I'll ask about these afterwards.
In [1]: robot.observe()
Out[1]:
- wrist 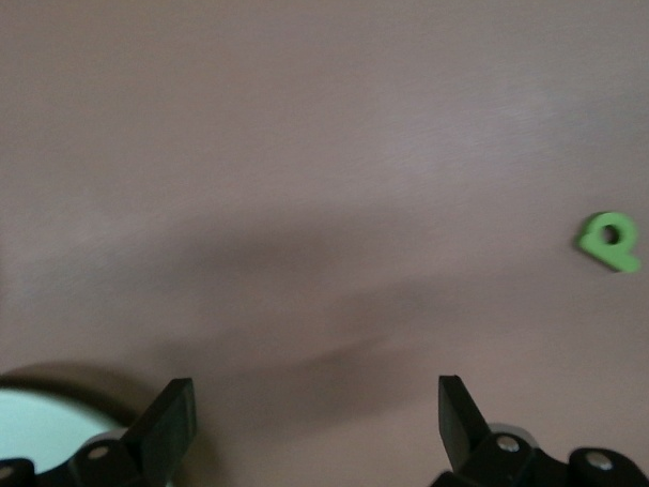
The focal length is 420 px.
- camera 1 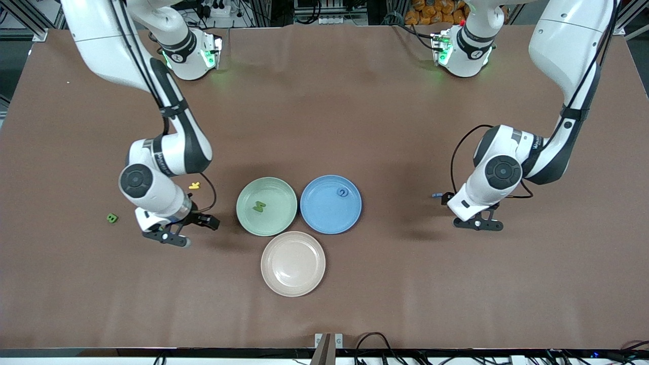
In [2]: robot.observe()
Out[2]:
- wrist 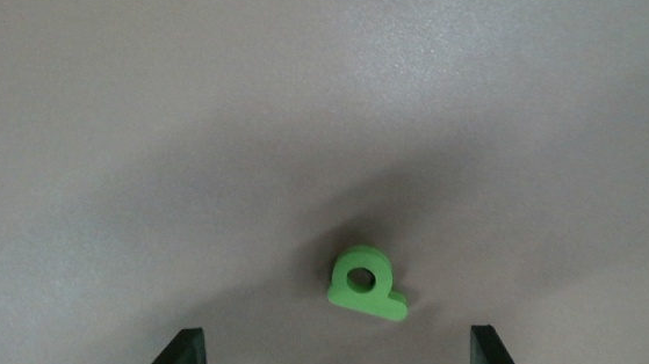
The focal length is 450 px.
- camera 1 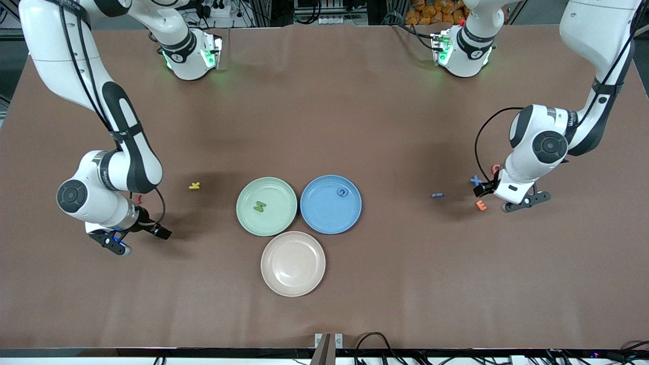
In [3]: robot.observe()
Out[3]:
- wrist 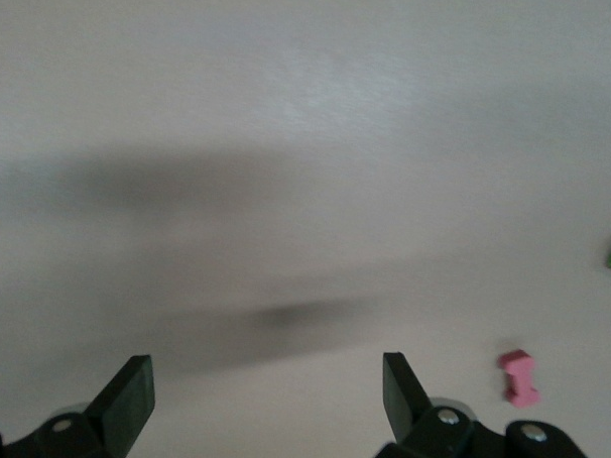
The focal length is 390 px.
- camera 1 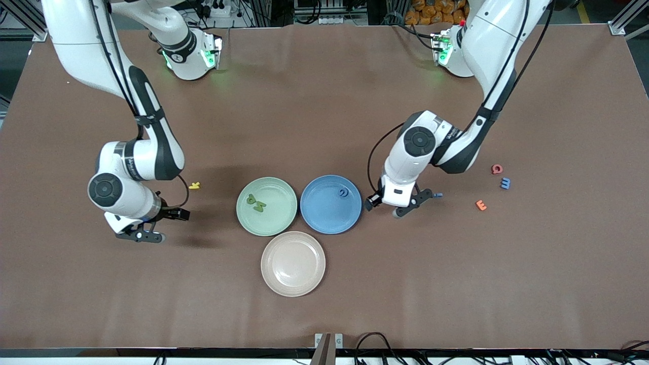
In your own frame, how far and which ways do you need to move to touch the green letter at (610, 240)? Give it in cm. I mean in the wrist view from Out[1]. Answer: right 15.5 centimeters / up 4.8 centimeters / forward 6.3 centimeters
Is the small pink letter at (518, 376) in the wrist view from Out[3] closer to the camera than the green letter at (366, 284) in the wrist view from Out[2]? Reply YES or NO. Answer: NO
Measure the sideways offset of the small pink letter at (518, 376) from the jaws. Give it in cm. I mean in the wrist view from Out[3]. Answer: right 14.3 centimeters
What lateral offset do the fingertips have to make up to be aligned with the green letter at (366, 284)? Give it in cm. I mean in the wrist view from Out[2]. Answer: right 1.0 centimeters
